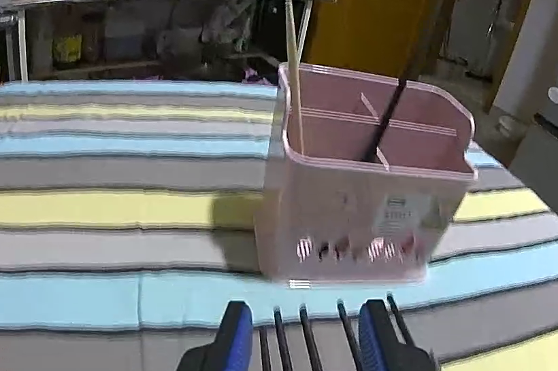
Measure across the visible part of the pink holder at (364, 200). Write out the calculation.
Physical size ~ 17.1 cm
Edges: (352, 283), (386, 77)
Apparent size = sqrt((386 - 352)**2 + (283 - 77)**2) = 209 px
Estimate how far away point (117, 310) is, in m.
0.261
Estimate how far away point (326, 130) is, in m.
0.295
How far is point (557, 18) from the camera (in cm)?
233.5
